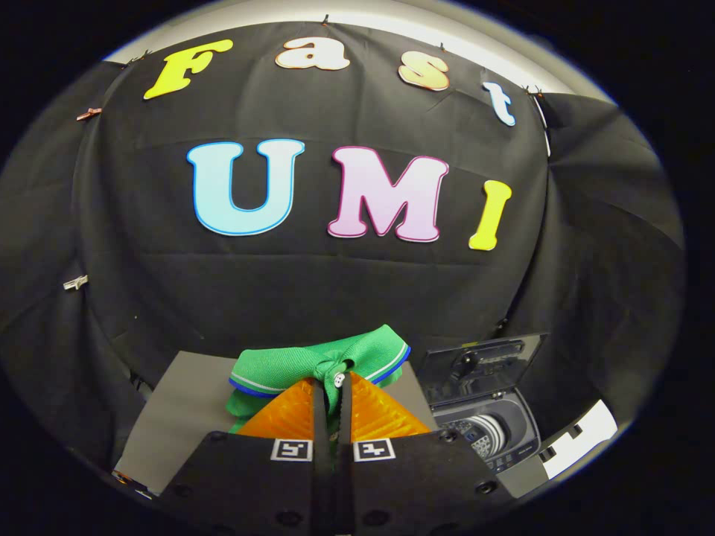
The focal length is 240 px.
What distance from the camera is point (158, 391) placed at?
20.3 cm

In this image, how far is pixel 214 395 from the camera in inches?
9.38

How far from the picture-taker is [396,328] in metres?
0.890

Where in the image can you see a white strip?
(581, 440)

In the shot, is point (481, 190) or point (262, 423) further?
point (481, 190)

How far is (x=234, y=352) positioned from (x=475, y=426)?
86.7 centimetres

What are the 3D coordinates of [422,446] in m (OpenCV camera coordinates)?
(0.024, 0.067, 0.057)

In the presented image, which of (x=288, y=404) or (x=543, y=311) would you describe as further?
(x=543, y=311)

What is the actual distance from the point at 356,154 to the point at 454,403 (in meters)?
0.788

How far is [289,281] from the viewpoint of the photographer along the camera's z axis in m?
0.730

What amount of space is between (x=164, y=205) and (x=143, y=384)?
900mm

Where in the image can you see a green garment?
[302, 367]

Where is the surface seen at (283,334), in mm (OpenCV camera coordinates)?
(-257, 268, 798)

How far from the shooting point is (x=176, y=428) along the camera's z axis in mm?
160

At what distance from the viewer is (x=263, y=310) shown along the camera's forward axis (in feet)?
2.444

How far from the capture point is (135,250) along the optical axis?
0.552 meters

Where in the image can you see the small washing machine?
[494,440]

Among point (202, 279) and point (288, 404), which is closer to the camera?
point (288, 404)

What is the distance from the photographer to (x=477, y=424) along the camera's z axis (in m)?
0.475

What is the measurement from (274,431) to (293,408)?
2.1cm
